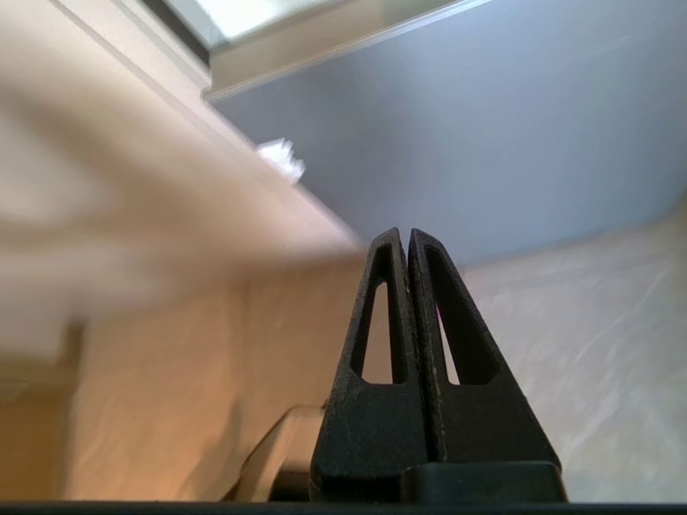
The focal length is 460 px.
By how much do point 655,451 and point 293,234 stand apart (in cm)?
86.7

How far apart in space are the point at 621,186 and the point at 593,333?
1.183ft

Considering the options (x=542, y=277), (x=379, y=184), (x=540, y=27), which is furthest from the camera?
(x=542, y=277)

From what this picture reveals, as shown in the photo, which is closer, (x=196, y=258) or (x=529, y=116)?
(x=529, y=116)

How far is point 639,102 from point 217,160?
2.002ft

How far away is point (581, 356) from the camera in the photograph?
0.996 m

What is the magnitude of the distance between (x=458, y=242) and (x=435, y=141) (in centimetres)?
38.1

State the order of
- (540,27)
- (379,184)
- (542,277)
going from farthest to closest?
(542,277) > (379,184) > (540,27)

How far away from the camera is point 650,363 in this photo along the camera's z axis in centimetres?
94.5

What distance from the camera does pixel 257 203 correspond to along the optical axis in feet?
2.915

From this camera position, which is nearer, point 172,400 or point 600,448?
point 600,448

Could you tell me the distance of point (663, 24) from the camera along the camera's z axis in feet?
1.544

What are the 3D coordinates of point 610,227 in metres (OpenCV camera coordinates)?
(0.586, -0.066, 0.990)

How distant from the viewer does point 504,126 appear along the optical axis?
60.3cm

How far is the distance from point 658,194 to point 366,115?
0.656 meters

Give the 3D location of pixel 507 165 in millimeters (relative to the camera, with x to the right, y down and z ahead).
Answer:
(247, -140, 693)

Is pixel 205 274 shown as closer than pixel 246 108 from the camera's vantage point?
No

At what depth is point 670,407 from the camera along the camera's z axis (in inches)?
35.76

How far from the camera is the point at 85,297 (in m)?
1.235

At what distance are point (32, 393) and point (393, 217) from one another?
118.3 centimetres

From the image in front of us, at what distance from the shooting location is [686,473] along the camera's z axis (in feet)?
2.846

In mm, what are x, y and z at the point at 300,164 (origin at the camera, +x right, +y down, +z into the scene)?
(-58, -127, 632)

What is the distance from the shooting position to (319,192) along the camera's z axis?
71.0 cm
